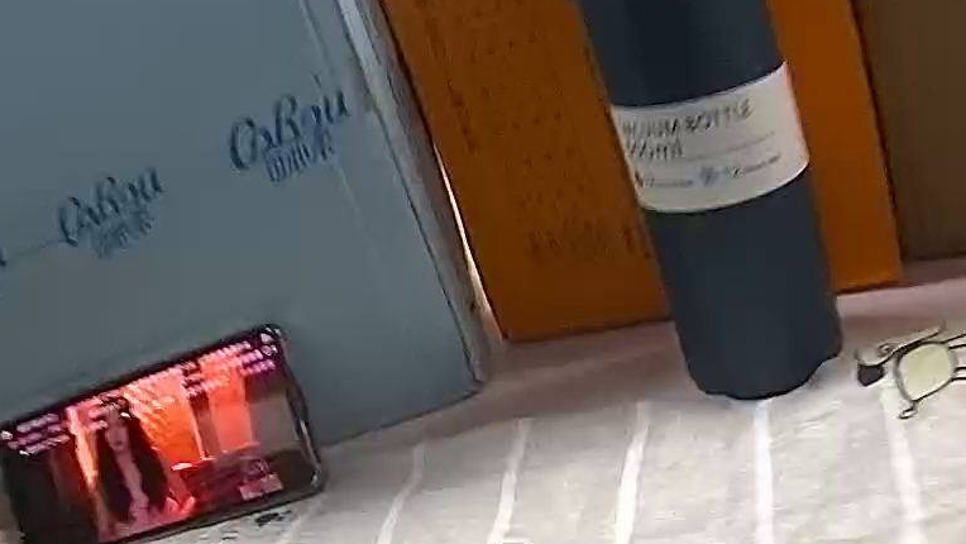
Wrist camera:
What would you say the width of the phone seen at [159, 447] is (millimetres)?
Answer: 73 millimetres
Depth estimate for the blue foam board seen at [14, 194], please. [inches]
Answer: 14.2 inches
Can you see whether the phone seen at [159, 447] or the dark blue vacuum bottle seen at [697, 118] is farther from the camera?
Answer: The phone
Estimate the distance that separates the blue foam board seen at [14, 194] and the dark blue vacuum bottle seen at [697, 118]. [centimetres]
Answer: 28.4 centimetres
